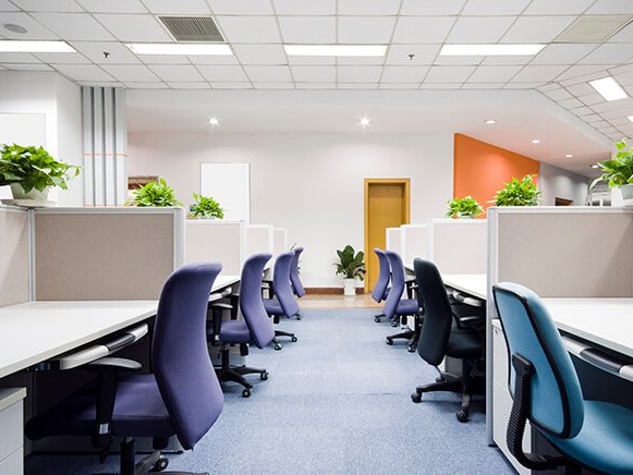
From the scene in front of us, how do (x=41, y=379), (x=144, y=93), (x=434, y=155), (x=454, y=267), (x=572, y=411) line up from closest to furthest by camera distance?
(x=572, y=411) < (x=41, y=379) < (x=454, y=267) < (x=144, y=93) < (x=434, y=155)

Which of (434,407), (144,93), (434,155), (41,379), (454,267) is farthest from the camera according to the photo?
(434,155)

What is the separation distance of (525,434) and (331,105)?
4630 mm

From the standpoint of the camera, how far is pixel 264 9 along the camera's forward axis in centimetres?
340

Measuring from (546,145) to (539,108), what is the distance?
6.09 feet

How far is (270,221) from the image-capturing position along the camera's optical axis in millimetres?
6646

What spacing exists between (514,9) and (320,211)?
12.7ft

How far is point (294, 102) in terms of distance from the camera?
17.5 feet

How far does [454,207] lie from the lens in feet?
11.4

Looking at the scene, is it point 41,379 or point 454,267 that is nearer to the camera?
point 41,379

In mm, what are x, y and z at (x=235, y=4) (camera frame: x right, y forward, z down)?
(-630, 3335, -1821)

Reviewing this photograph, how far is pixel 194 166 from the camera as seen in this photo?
6.66 metres

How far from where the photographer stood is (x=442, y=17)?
3.51 m

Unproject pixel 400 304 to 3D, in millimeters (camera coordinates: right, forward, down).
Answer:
(633, 3180, 504)

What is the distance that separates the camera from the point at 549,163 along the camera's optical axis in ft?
27.1

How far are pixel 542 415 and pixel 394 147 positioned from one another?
19.6 ft

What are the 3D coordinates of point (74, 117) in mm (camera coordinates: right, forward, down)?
(-2876, 5112, -1433)

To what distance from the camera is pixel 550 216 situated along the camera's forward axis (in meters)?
1.65

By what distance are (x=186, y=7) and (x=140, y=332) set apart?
3021 mm

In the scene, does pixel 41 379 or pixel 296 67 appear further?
pixel 296 67

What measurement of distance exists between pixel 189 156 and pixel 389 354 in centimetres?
490

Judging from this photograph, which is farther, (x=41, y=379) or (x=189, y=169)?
(x=189, y=169)

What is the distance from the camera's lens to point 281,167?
21.7 feet
